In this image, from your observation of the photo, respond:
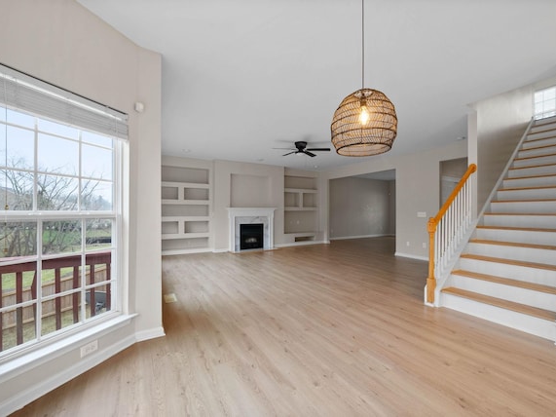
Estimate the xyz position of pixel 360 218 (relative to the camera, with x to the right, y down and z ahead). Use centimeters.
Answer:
(369, 45, 1069)

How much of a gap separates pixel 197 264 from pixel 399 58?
17.6ft

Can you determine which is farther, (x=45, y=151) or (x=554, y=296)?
(x=554, y=296)

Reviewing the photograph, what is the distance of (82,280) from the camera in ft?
6.67

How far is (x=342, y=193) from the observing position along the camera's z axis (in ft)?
33.6

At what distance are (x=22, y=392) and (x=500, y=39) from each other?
4432 millimetres

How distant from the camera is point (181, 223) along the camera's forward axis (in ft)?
23.4

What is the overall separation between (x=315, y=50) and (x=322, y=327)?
277 cm

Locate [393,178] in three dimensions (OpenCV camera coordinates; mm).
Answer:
(5289, -1342, 10904)

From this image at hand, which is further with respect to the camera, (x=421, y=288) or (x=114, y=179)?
(x=421, y=288)

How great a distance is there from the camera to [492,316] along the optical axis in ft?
8.45

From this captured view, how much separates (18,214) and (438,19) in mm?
3314

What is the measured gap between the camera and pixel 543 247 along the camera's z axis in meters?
2.74

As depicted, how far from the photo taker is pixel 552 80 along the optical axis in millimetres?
4303

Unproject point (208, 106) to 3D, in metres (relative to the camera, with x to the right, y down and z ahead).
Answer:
(-1.01, -1.51, 3.74)

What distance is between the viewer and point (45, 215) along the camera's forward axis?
5.89ft

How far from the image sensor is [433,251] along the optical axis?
3111 millimetres

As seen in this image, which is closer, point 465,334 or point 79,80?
point 79,80

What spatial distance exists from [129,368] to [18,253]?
1.11 m

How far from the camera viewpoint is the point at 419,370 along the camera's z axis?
182cm

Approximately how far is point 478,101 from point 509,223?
1815mm

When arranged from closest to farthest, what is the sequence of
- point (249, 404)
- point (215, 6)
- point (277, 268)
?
point (249, 404), point (215, 6), point (277, 268)

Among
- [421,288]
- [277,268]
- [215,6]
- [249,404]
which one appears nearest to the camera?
[249,404]
